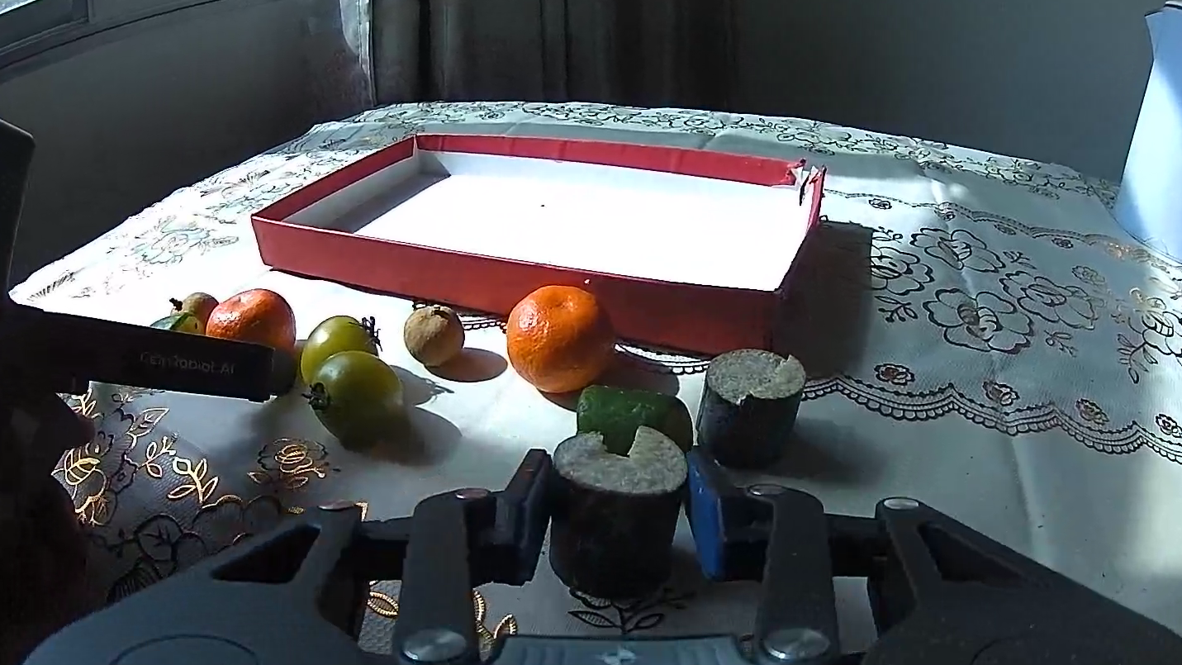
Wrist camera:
The estimated width of the mandarin at (561,330) is 42 millimetres.
A straight line from the green tomato at (335,334) to the mandarin at (561,330) would be 92 millimetres long.
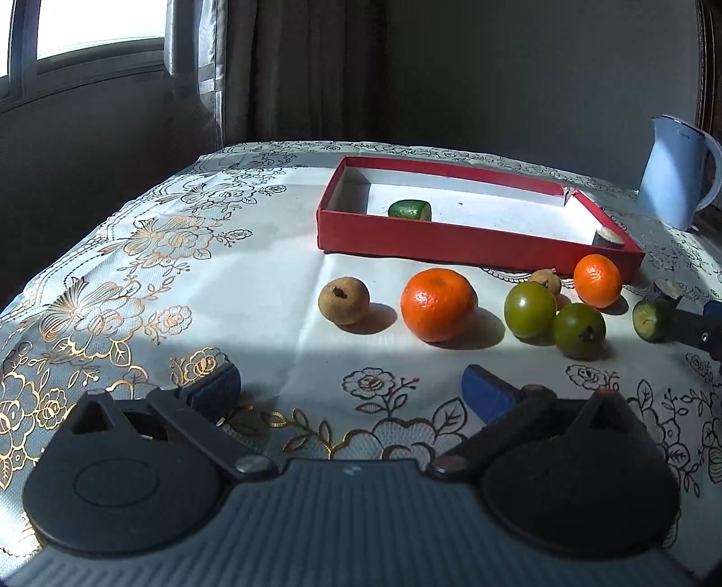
The estimated width of the large orange at (437,298) is 42 millimetres.
A straight line from the red box at (517,223) to the brown fruit at (344,302) would be 254 millimetres long.
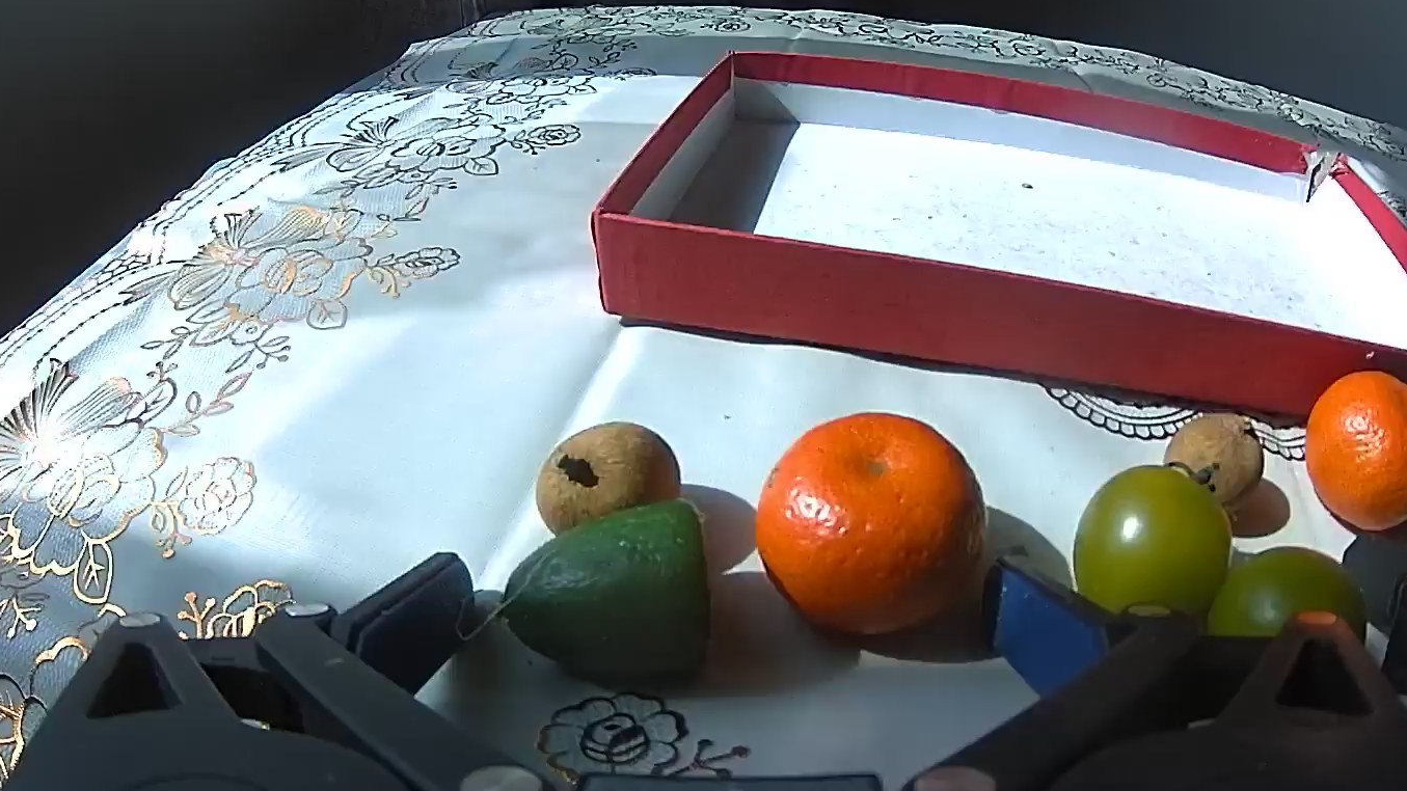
A straight line from the brown round fruit at (614,466) to the shallow red box at (937,167) would be 229 millimetres long.
